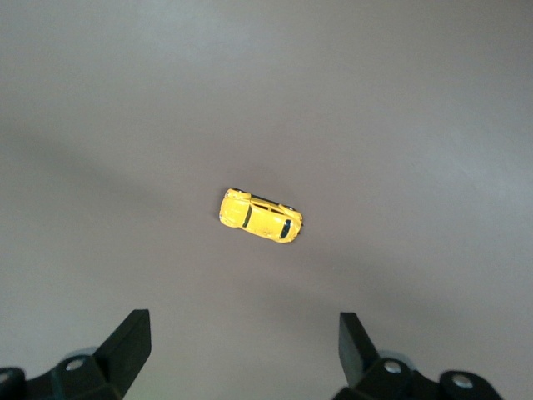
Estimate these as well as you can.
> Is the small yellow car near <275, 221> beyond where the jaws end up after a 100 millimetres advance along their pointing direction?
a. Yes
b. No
a
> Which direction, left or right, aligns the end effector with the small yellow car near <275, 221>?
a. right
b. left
a
